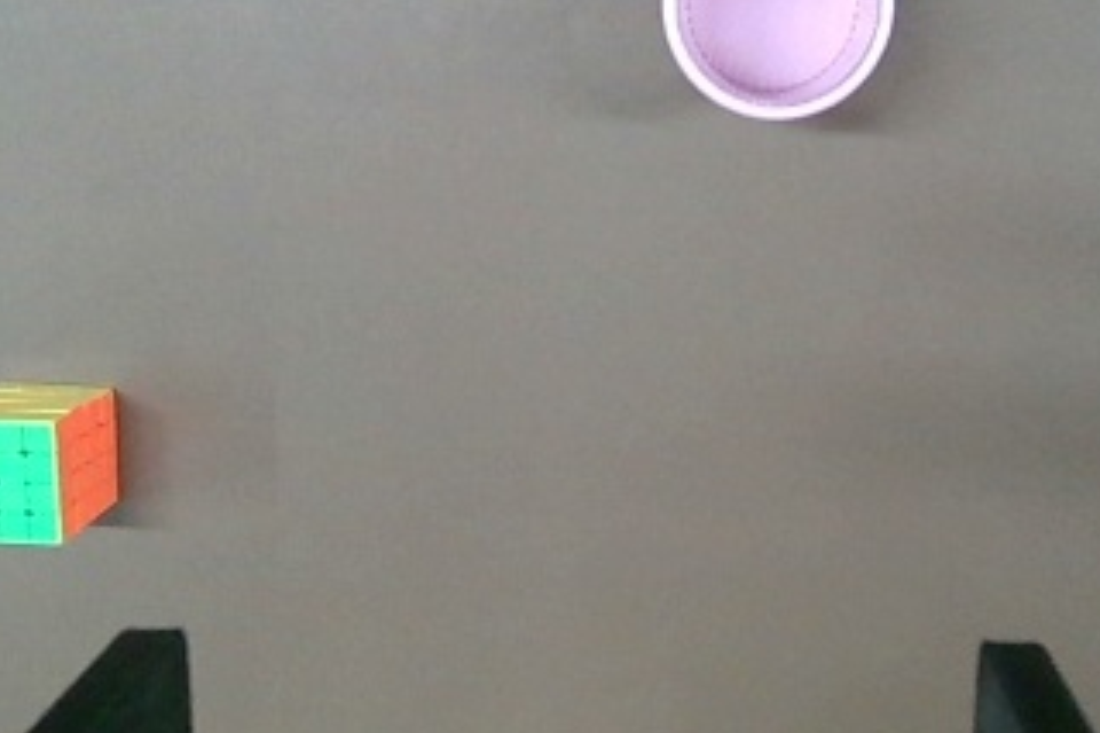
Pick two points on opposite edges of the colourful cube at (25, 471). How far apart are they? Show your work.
Real span: about 7.7 cm
Opposite edges: (25, 383), (25, 542)
Span in the image = 542 - 383 = 159 px
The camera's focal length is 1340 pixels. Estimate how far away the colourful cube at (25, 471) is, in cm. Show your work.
Depth = focal length * real span / span in the image = 1340 * 7.7 / 159 = 64.9 cm
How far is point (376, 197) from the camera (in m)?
0.642
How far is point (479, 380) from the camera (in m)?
0.653
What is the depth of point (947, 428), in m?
0.644
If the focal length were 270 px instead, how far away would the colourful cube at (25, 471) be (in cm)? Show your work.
Depth = focal length * real span / span in the image = 270 * 7.7 / 159 = 13.1 cm
